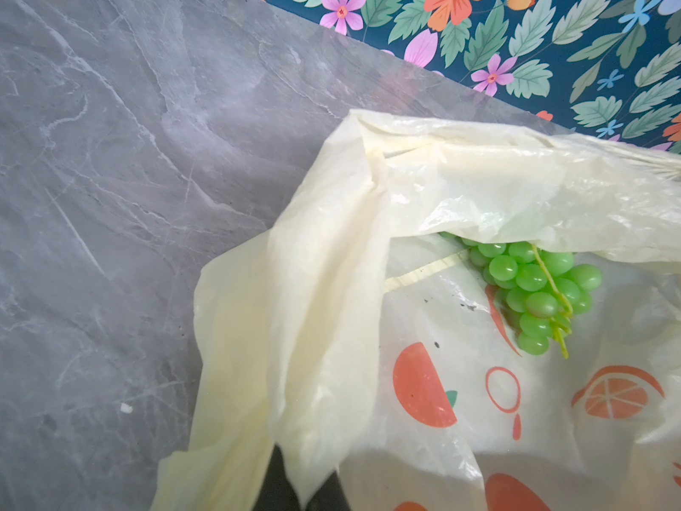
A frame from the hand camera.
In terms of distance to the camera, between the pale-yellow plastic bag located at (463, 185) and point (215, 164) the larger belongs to point (215, 164).
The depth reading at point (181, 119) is 212 millimeters.
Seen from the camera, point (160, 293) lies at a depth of 156 millimeters.
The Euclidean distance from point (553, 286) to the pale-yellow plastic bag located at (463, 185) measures 115 millimeters.
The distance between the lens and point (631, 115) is 527 millimeters.
